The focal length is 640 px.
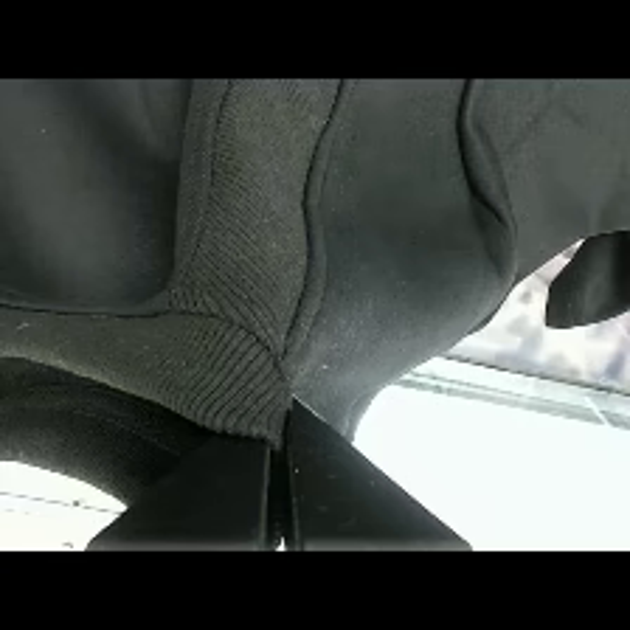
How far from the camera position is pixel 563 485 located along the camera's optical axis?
46.8 cm

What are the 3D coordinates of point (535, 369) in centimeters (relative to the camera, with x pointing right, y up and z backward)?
(17.6, -1.4, -43.1)

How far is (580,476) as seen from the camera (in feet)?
1.524

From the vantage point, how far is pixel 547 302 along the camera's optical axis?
39.6cm

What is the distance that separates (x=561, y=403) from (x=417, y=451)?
102 mm

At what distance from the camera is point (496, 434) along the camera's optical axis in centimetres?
45.4

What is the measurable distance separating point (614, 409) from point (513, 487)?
0.290ft

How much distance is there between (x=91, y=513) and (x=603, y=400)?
35.2cm

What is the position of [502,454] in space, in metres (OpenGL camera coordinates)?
(0.163, -0.075, -0.460)

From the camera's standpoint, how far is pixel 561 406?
0.443 metres

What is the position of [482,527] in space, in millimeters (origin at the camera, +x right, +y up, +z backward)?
(157, -134, -482)

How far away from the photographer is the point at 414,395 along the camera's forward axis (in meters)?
0.443

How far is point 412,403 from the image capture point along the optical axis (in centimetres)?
44.5

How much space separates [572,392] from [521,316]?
0.235 feet

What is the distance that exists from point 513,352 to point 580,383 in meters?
0.054

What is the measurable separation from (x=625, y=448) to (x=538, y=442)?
0.060 m

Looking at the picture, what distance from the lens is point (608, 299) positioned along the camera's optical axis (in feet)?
1.176

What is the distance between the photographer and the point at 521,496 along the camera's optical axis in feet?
1.551
